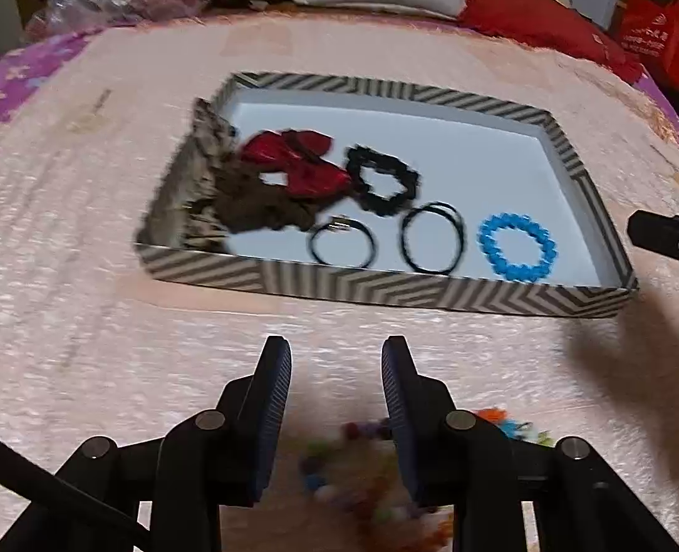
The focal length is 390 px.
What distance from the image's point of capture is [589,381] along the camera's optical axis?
0.670ft

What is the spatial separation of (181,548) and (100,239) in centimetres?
26.1

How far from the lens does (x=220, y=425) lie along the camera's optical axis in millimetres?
78

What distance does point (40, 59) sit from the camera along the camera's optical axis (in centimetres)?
46.1

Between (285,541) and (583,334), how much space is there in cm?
22.2

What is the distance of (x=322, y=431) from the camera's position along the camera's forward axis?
18.6cm

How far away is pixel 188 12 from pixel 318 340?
727 mm

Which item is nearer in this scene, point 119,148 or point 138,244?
point 138,244

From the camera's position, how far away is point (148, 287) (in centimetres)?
22.6

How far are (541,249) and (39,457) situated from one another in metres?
0.364

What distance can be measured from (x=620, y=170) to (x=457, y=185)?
0.242 meters

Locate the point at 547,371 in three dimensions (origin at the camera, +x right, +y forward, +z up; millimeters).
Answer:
(128, 209, -61)

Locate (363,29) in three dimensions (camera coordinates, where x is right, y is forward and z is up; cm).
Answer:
(3.9, 51.9, 38.9)

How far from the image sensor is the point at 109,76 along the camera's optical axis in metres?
0.410

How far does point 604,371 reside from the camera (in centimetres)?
20.8

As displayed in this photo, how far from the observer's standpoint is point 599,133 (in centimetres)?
39.7

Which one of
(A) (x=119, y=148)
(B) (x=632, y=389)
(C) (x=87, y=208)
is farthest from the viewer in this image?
(A) (x=119, y=148)

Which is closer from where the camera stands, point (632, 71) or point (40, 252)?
point (40, 252)

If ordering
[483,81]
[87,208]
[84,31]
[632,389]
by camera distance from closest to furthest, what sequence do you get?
[632,389] < [87,208] < [483,81] < [84,31]

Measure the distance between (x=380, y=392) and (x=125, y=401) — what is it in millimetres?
141

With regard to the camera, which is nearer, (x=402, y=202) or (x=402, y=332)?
(x=402, y=332)

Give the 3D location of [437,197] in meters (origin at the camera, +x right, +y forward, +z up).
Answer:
(0.076, 0.288, 0.060)

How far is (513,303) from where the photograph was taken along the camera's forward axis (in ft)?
0.715
